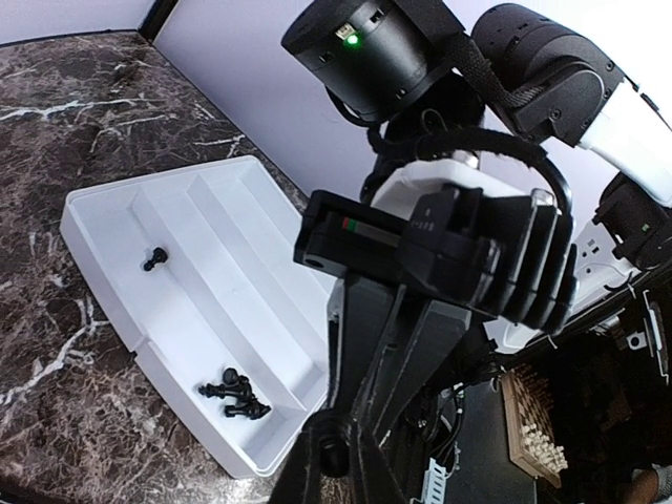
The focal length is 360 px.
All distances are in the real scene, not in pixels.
Calculate the distance from the spot at (46, 169) to the spot at (196, 280).
Answer: 0.192 m.
Calculate the distance from the spot at (328, 416) to the spot at (541, 365).
Answer: 0.904 m.
Calculate the distance from the spot at (558, 474) to the spot at (317, 172).
Answer: 0.876 m.
Please tell me the depth of the spot at (317, 172) as seen from the camera.
Answer: 0.622 m.
